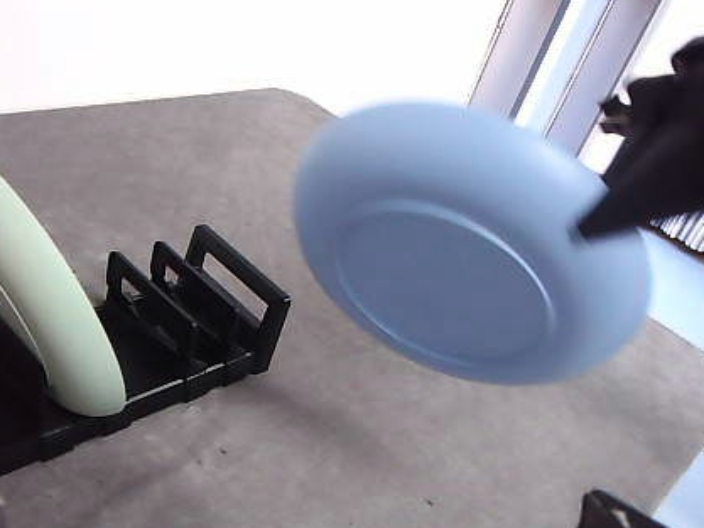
How broad is the blue plate near (438,211)? (Unit: centimeters) Leave out the unit. -> 18.0
